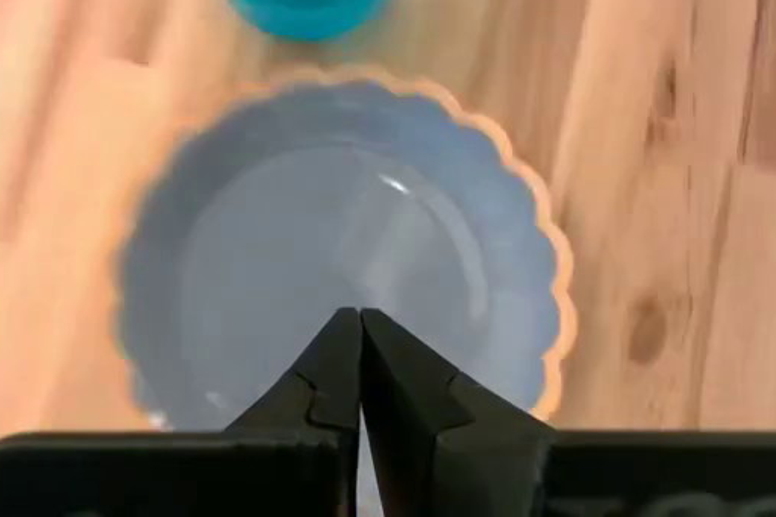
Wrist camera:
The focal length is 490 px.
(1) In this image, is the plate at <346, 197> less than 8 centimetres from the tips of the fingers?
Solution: no
